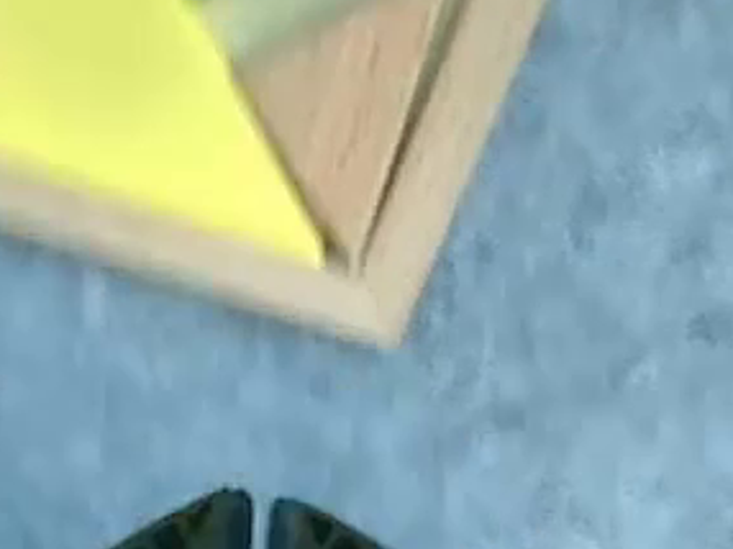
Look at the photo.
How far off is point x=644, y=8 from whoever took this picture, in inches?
The camera is 6.3 inches from point x=644, y=8.

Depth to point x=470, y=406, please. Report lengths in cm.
Around 18.4 centimeters.

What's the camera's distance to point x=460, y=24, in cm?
Approximately 15.3 centimeters.

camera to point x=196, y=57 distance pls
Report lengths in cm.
About 15.2 centimeters.

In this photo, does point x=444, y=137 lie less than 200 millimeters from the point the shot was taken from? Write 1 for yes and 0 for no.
1

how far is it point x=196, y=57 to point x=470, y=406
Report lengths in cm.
Straight line: 7.0 centimeters.

